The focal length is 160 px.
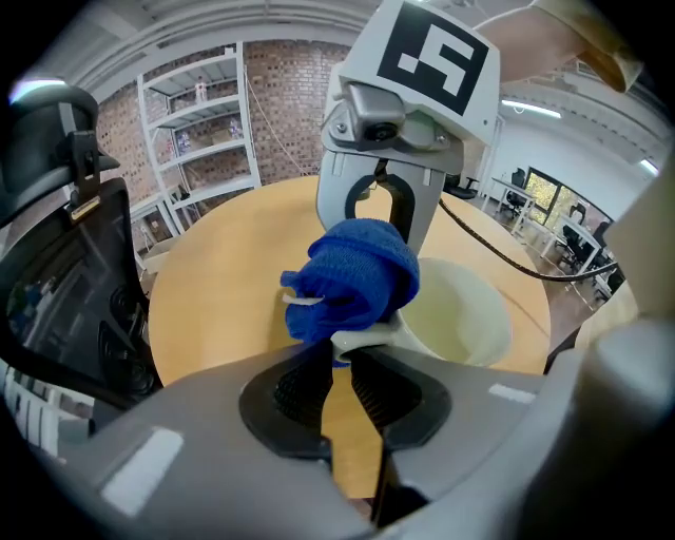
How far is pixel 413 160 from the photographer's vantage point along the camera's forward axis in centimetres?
9.1

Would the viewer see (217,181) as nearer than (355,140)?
No

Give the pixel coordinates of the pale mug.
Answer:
[459, 317]

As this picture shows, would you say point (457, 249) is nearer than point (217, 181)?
Yes

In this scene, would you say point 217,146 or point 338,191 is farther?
point 217,146

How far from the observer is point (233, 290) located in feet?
0.68

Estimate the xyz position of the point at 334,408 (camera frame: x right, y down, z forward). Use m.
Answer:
(-0.004, 0.126, 0.112)

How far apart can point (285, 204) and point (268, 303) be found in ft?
1.19

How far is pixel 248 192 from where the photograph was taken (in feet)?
1.98

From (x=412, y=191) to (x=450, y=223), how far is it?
1.212 feet

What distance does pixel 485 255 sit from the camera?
0.26 meters

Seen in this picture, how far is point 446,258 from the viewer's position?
0.26 metres

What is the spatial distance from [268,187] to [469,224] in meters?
0.79

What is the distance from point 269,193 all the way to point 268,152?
5.814 ft

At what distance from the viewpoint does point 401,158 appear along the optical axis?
9.1 centimetres

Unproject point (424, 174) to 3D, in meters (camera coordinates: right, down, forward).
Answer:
(0.060, -0.065, 0.097)

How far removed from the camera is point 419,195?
103 mm

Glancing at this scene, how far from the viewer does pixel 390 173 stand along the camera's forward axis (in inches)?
3.87
